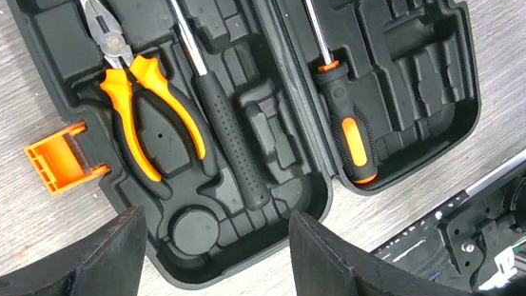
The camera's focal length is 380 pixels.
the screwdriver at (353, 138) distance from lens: 285mm
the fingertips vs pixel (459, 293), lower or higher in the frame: Higher
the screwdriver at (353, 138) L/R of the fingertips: Right
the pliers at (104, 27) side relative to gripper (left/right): Left
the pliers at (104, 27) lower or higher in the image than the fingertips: Higher
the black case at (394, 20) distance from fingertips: 230mm
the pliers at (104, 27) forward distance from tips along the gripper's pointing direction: 132mm
